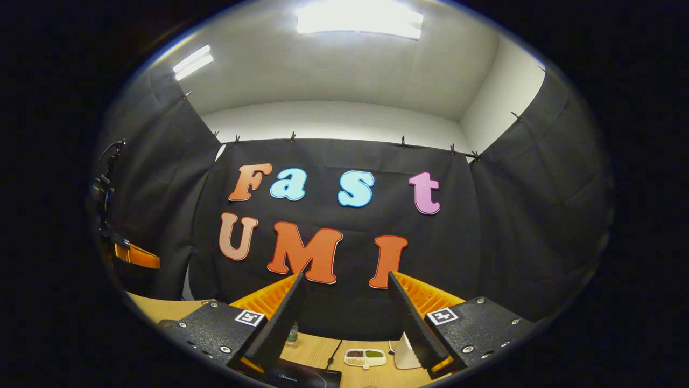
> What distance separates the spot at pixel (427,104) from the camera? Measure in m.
about 2.177 metres
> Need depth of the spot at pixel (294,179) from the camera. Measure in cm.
about 89.7 centimetres
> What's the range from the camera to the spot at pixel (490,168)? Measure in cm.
about 78.6 centimetres
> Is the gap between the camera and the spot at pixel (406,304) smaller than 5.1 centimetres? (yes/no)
no
